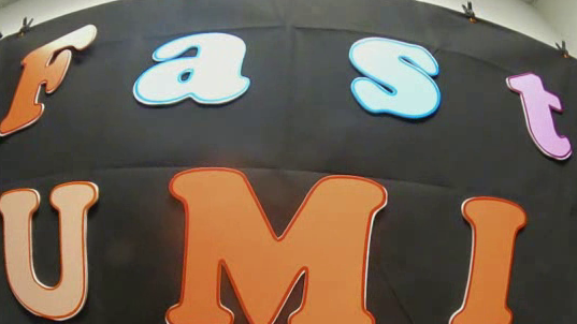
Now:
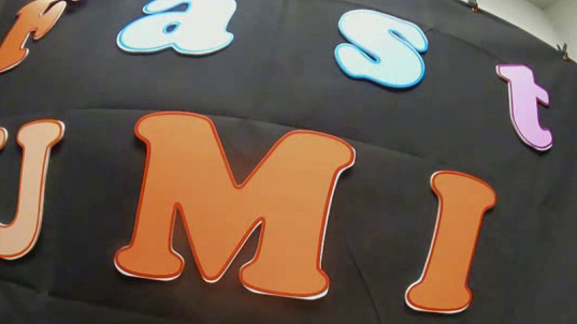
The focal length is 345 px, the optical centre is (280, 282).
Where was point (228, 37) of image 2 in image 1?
[244, 82]
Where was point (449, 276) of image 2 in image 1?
[489, 299]
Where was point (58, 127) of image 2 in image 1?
[91, 189]
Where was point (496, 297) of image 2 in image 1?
[536, 313]
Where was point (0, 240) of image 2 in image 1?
[48, 302]
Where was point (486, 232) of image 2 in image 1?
[520, 251]
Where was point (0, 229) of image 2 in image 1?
[46, 291]
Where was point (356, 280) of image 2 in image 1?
[400, 315]
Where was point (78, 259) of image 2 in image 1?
[129, 317]
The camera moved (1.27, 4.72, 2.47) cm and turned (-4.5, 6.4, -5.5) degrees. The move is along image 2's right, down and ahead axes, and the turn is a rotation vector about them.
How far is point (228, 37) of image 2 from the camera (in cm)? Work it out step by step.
Match in image 1: (244, 82)
Lens distortion: too large to triangulate
Estimated depth ≈ 51.4 cm
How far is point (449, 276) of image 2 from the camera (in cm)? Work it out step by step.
Match in image 1: (489, 299)
Lens distortion: too large to triangulate
Estimated depth ≈ 65.7 cm
